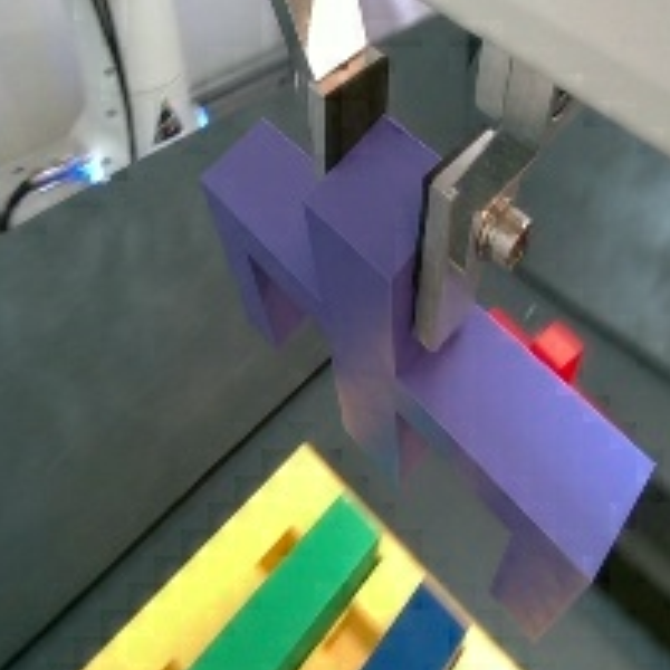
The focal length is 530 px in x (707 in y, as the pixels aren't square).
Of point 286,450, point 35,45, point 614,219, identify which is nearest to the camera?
point 286,450

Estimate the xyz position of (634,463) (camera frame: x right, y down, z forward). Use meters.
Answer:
(0.080, 0.026, 0.134)

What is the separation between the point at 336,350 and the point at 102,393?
316 mm

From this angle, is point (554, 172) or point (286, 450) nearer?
point (286, 450)

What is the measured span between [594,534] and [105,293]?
40.3 cm

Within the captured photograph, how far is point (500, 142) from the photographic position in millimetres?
110

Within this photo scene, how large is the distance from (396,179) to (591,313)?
538 mm

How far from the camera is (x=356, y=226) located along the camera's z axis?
0.13m

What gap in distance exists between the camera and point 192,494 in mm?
467

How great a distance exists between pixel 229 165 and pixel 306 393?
0.35 meters

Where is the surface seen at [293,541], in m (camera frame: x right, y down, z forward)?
(-0.032, 0.117, 0.393)

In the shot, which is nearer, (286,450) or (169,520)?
(169,520)

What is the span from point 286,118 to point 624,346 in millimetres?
414

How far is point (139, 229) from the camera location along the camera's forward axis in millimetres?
454

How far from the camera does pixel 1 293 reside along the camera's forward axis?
398 mm

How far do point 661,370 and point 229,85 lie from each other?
0.79 metres

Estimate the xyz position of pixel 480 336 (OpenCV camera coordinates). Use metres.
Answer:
(0.044, 0.000, 0.155)

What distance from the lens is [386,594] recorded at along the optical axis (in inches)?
14.13

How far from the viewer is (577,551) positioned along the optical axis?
0.416 feet

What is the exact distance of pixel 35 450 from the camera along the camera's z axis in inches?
15.72

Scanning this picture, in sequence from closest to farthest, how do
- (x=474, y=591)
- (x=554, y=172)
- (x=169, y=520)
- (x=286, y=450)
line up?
(x=474, y=591), (x=169, y=520), (x=286, y=450), (x=554, y=172)

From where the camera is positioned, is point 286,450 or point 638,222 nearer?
point 286,450

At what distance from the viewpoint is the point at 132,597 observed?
41.2cm
